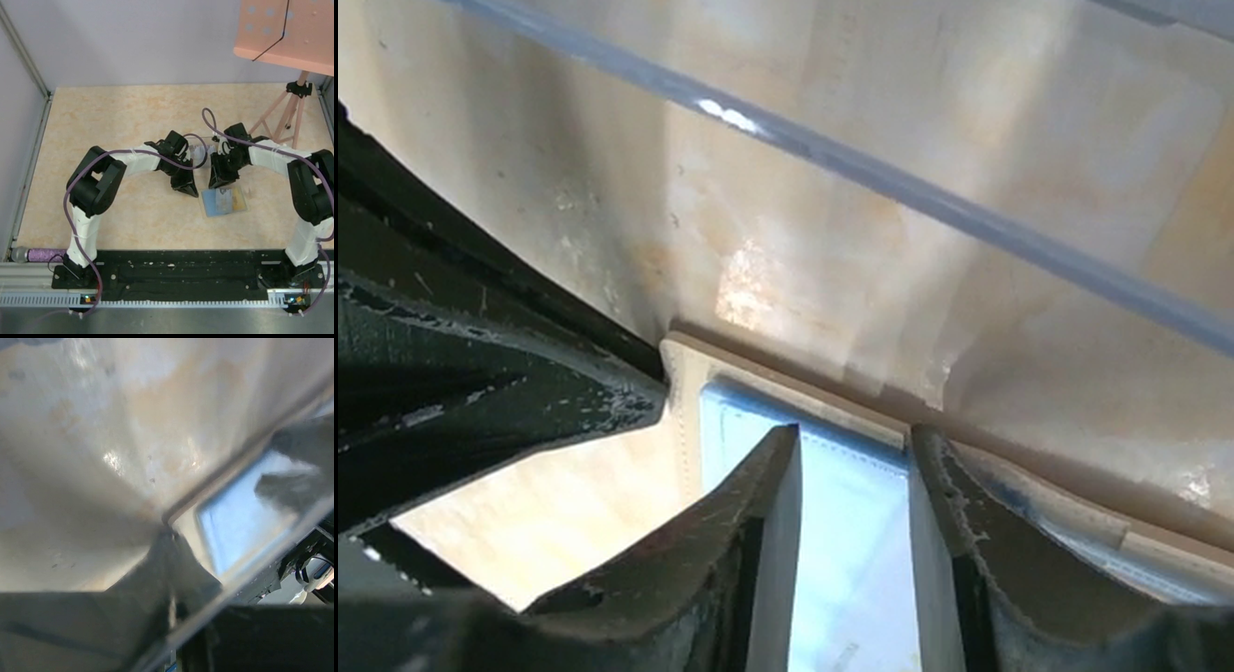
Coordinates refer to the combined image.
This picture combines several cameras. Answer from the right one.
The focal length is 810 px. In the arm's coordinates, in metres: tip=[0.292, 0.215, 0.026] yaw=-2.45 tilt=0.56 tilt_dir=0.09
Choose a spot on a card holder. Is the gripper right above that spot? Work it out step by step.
Card holder: pixel (851, 585)
Where the gripper would land: (881, 408)
Gap right in the image ≈ -0.005 m
Gap up in the image ≈ -0.050 m
Image right, in the arm's axes = (cos(yaw), sin(yaw)) = (cos(-2.45), sin(-2.45)) = (-0.770, -0.638)
Image up, in the arm's axes = (-sin(yaw), cos(yaw)) = (0.638, -0.770)
Move = gap right · image right + gap up · image up = -0.005 · (-0.770, -0.638) + (-0.050) · (0.638, -0.770) = (-0.028, 0.042) m
Target = tip + move = (0.292, 0.215) + (-0.028, 0.042) = (0.264, 0.257) m
Distance to move = √((-0.028)² + 0.042²) = 0.050 m
Lined up (within 0.02 m)? 0.050 ≥ 0.02, so no
